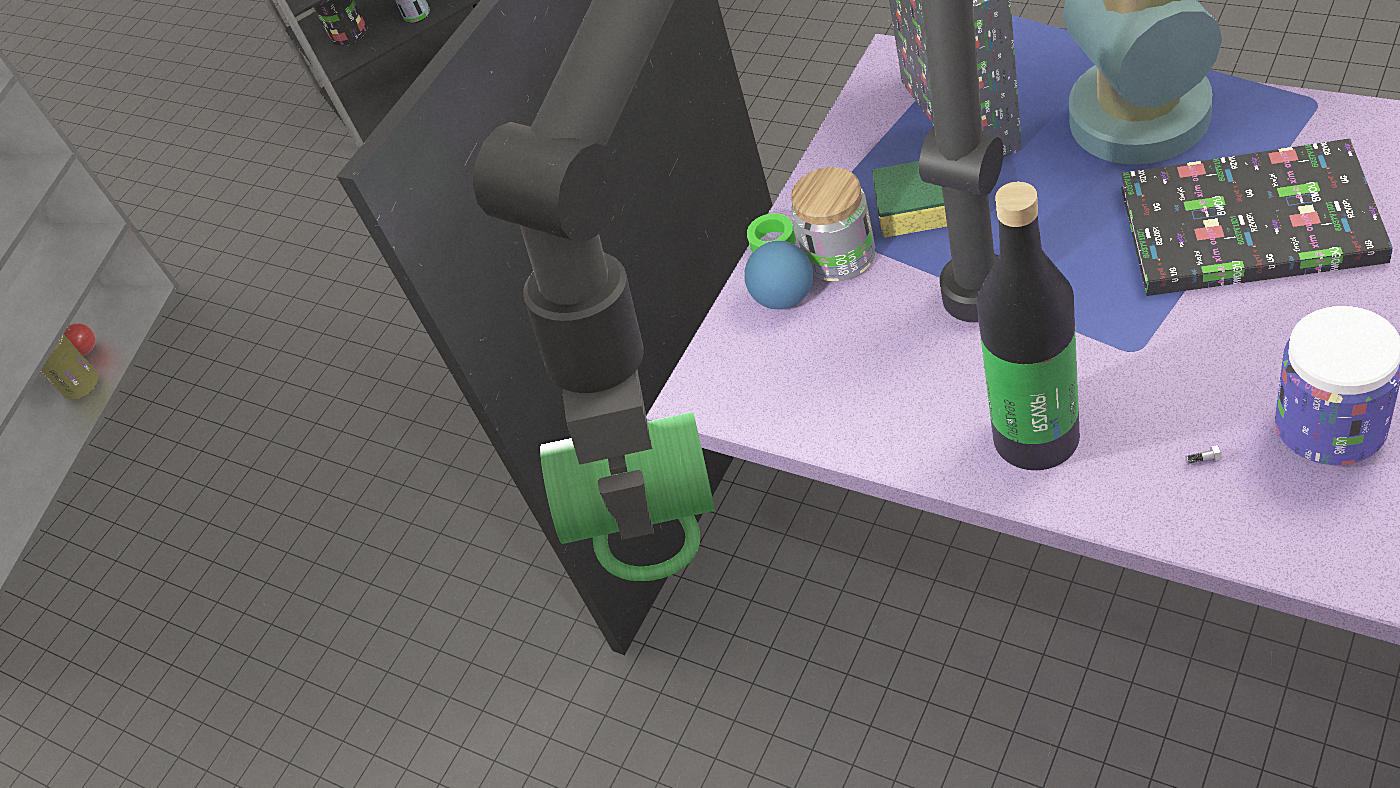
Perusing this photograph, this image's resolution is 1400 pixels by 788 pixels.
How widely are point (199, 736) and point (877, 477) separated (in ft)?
4.016

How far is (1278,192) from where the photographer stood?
4.473ft

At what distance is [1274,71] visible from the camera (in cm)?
236.2

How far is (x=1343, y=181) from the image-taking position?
4.441 ft

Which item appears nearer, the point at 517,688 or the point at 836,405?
the point at 836,405

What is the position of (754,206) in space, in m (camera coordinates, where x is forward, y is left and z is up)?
(1.994, -0.076, 0.262)

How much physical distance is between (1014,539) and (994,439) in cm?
69.9

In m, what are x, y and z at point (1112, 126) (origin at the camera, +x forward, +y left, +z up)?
(1.447, -0.418, 0.271)

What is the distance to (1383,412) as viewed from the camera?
1.143m

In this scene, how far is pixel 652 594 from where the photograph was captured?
1.995 m

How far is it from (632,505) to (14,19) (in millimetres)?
3189

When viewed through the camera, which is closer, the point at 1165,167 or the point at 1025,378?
the point at 1025,378

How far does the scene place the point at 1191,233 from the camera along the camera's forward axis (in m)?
1.357

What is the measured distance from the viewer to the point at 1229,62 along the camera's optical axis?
2399 millimetres

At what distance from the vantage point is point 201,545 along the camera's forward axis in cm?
226.4

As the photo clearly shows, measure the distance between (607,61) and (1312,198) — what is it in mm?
869

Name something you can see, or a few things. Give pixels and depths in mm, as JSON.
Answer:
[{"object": "jar", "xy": [1338, 385], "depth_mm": 1116}, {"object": "bolt", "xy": [1205, 455], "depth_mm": 1219}]
